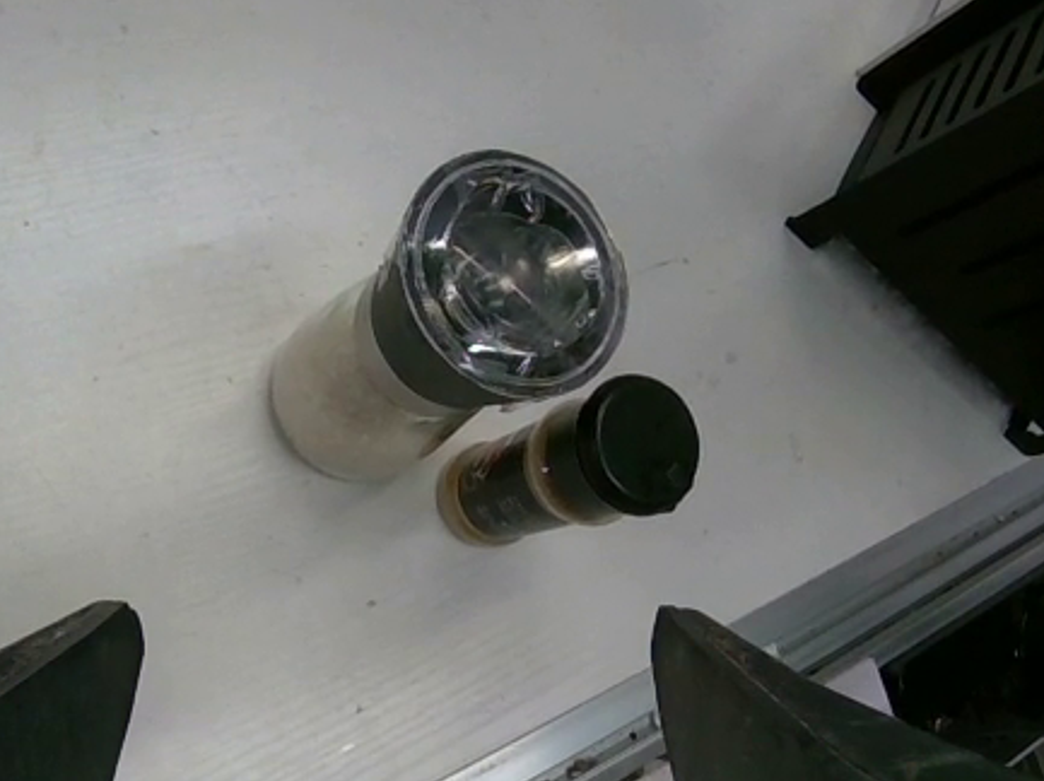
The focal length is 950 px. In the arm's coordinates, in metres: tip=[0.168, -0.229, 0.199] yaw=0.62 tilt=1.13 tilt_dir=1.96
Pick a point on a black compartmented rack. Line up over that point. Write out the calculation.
Black compartmented rack: at (1025, 191)
Going straight down, the gripper lands at: (172, 664)
Error right in the picture ≈ 0.301 m
Error up in the picture ≈ 0.188 m
Picture right, in the arm's axes = (cos(yaw), sin(yaw)) = (cos(0.62), sin(0.62)) = (0.814, 0.581)
Picture up, in the arm's axes = (-sin(yaw), cos(yaw)) = (-0.581, 0.814)
Move = error right · picture right + error up · picture up = 0.301 · (0.814, 0.581) + 0.188 · (-0.581, 0.814) = (0.136, 0.328) m
New position = tip + move = (0.168, -0.229) + (0.136, 0.328) = (0.304, 0.099) m
Length of the move = √(0.136² + 0.328²) = 0.355 m
Already lined up (within 0.02 m)? 0.355 ≥ 0.02, so no
